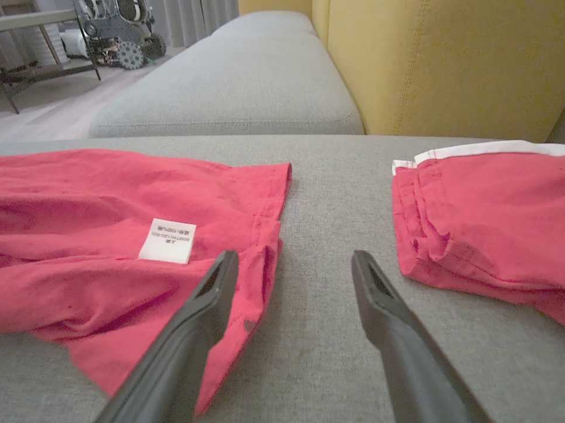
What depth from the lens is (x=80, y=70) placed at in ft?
7.259

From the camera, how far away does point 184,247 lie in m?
0.172

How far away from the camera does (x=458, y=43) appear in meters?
0.417

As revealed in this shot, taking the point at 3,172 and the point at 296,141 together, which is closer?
the point at 3,172

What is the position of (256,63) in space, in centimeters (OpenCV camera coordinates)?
(-6.6, -38.8, 79.4)

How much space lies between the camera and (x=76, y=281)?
5.65 inches

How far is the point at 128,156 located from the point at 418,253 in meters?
0.239

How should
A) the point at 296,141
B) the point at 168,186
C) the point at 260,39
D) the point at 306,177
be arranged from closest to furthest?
the point at 168,186, the point at 306,177, the point at 296,141, the point at 260,39

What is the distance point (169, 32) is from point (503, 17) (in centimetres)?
366.7

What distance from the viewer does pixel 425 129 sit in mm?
497

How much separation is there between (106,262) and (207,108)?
47.5cm

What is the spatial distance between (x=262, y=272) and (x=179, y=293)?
47mm

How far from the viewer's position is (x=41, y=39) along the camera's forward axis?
2.610 m

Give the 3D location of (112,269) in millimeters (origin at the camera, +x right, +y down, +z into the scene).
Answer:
(-86, 30, 147)

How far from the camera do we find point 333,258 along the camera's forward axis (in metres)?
0.196

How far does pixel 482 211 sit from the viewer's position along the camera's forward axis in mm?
194

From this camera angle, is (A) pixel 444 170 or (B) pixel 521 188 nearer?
(B) pixel 521 188

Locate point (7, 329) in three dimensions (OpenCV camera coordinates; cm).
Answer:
(-13.6, 5.8, 13.8)

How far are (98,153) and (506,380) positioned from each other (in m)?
0.325

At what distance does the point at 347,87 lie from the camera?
0.777m

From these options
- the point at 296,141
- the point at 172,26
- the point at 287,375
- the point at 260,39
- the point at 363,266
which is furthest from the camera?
the point at 172,26

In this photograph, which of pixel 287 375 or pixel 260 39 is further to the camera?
pixel 260 39

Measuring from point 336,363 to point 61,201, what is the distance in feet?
0.668
